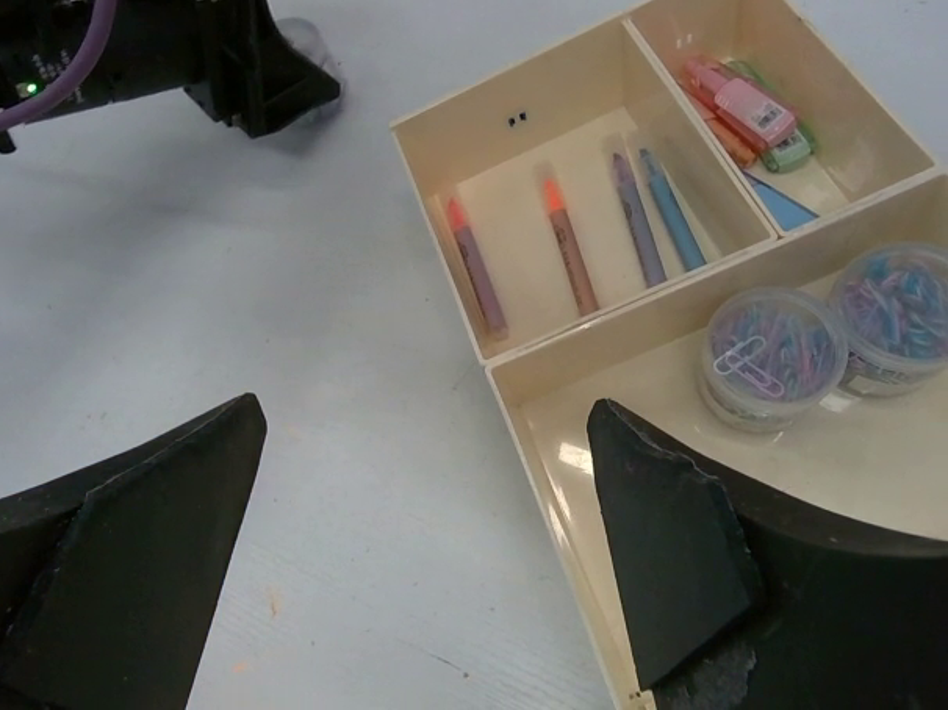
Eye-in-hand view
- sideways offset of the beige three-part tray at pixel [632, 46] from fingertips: Right by 0.107 m
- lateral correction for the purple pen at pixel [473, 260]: Right
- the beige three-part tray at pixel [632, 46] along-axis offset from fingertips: 0.267 m
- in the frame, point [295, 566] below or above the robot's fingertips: Below
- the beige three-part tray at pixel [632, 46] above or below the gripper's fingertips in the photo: Above
